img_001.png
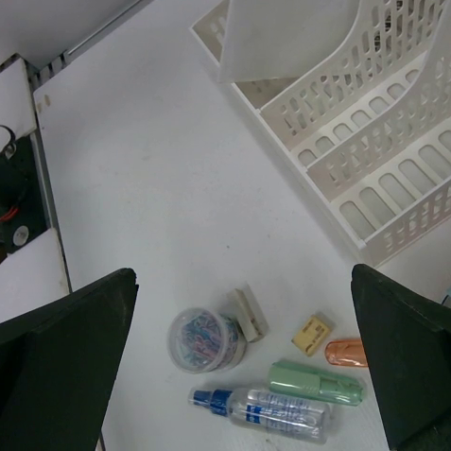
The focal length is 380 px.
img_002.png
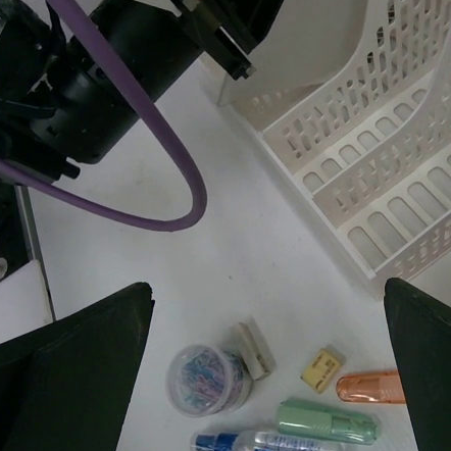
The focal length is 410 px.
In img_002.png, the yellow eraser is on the right.
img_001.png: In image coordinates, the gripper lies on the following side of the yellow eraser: left.
